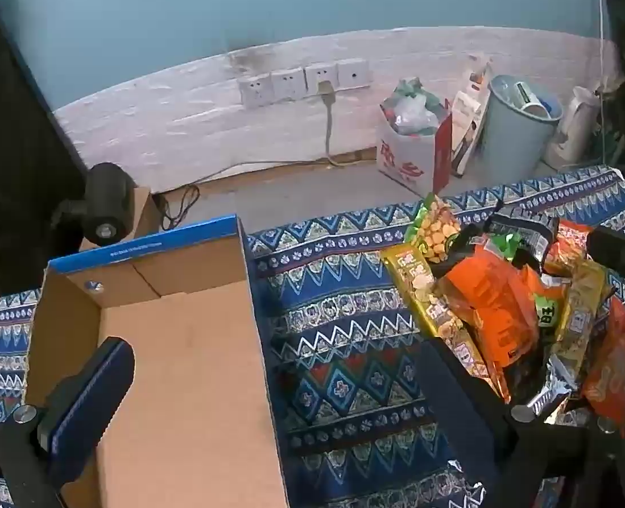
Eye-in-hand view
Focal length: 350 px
What's the camera depth reading for the point at 20,347, in centimeters? Digits only.
Answer: 36.0
What's the camera depth reading for the point at 72,41, in centimeters? Digits only.
Answer: 55.3
What's the camera depth reading for the point at 530,44, in centimeters? Digits only.
Answer: 78.9
What's the camera depth reading for the point at 100,116, in centimeters? Digits only.
Answer: 73.9
